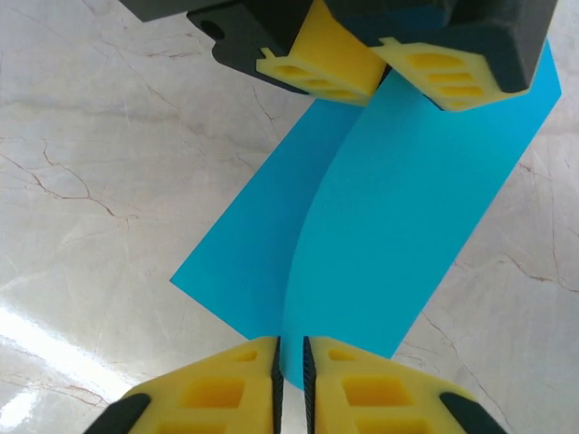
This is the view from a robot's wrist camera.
Checking: how far is the spot at (487, 116) from my camera right now?
a: 93 mm
b: 561 mm
c: 169 mm
d: 308 mm
c
What is the depth value of the spot at (60, 361)?
a: 136 mm
b: 230 mm
a
Distance of the tabletop @ (96, 150) from the lens?
a: 280 mm
b: 543 mm
c: 1051 mm
d: 145 mm
d
Is the spot at (157, 307) out past 200 mm from the camera?
a: Yes
b: No
b
Which sits closer to the camera, the spot at (419, 298) or the spot at (339, 78), in this frame?
a: the spot at (339, 78)
b: the spot at (419, 298)
a
How far is the spot at (470, 80) from me, looking through this camera?
a: 84 mm
b: 144 mm
a
Depth reading at the spot at (527, 174)?
a: 419 mm
b: 119 mm
c: 181 mm
d: 276 mm
c
